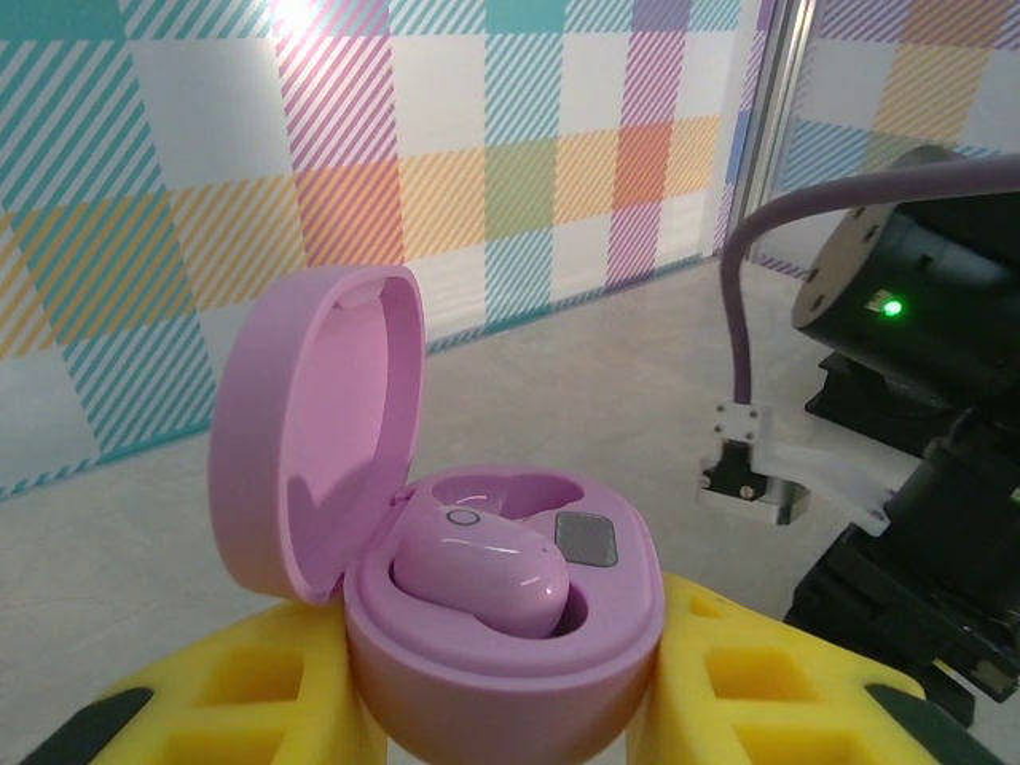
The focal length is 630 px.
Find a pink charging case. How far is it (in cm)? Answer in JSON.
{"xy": [321, 389], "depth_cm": 8.8}
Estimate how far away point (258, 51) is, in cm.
40.9
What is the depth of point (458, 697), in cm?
6.0
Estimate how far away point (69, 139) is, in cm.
36.5
